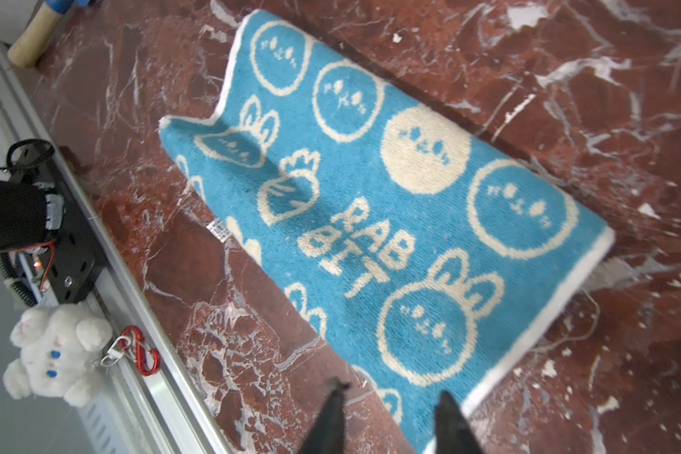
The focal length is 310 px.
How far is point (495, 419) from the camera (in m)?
0.168
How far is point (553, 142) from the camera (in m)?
0.169
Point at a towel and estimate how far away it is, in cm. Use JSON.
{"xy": [429, 254], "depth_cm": 17.3}
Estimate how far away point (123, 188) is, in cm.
30.6
